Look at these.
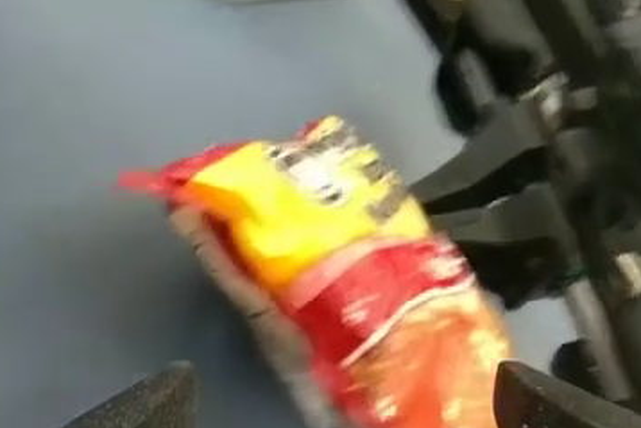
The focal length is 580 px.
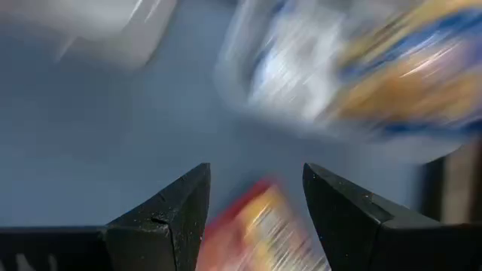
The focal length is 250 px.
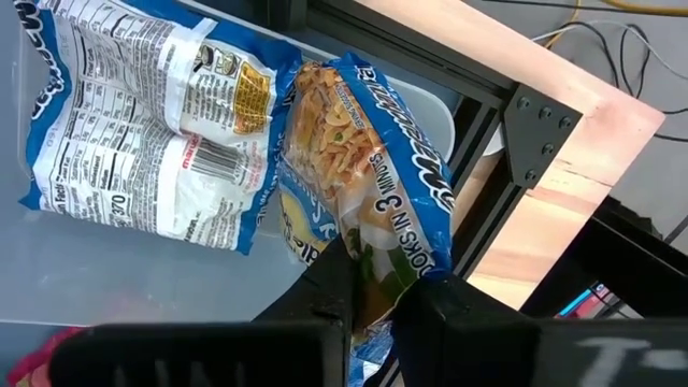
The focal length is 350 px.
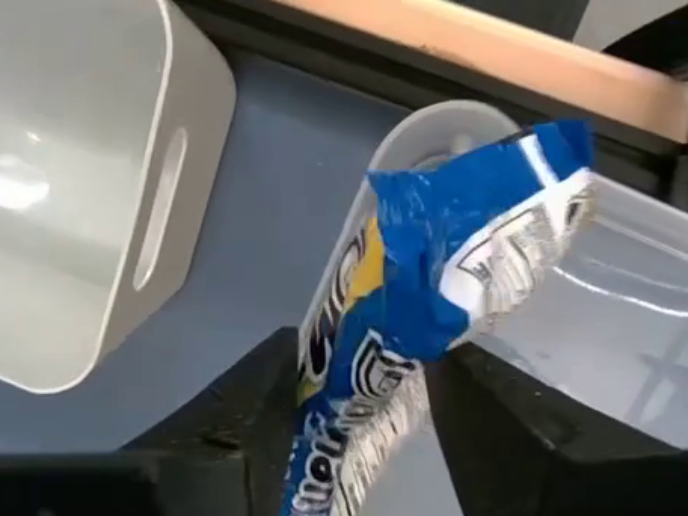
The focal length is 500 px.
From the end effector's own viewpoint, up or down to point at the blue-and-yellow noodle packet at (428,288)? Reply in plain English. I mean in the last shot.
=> To line up on the blue-and-yellow noodle packet at (428,288), the camera view shows the gripper should go up.
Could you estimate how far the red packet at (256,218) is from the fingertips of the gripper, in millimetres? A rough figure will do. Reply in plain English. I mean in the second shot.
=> The straight-line distance between the gripper tips and the red packet at (256,218) is 126 mm.
